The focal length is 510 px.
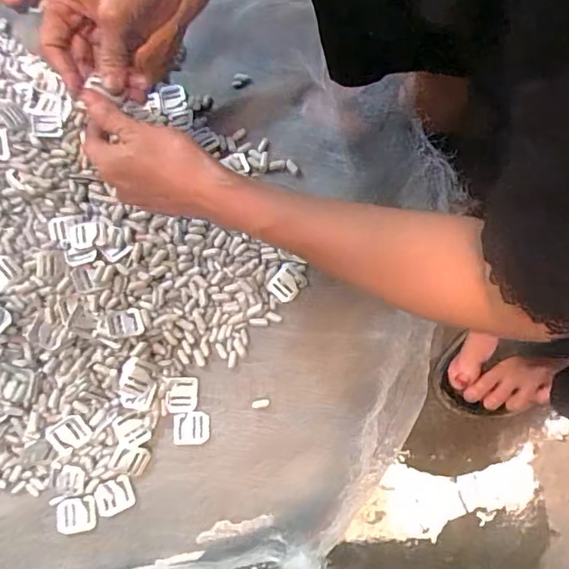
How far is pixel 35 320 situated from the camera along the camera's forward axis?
50.5 cm

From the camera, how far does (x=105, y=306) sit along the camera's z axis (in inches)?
20.11

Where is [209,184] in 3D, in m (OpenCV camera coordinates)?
(-0.049, -0.066, 0.341)

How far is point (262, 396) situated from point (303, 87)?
343 mm

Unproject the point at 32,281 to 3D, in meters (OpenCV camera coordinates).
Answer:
(-0.249, -0.003, 0.508)

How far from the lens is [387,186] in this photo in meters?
0.47

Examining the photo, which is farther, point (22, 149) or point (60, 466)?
point (22, 149)

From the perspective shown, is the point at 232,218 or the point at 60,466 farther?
the point at 60,466

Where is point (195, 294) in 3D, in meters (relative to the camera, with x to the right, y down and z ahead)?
(-0.092, 0.011, 0.532)

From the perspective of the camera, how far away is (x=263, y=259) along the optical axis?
1.779 ft

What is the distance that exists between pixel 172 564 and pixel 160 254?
29.4 centimetres

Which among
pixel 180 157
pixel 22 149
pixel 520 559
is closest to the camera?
pixel 180 157

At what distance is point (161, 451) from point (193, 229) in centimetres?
22.7

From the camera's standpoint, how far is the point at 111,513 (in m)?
0.49

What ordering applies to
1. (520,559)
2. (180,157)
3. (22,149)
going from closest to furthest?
1. (180,157)
2. (520,559)
3. (22,149)

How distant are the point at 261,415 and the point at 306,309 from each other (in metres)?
0.12

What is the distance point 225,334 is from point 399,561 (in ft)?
0.89

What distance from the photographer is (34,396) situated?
0.48 m

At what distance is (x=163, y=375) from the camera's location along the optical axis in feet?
1.68

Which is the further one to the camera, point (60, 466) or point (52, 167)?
point (52, 167)

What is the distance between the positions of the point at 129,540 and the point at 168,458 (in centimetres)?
7.8

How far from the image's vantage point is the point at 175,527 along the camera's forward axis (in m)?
0.48

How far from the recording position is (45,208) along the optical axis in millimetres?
541
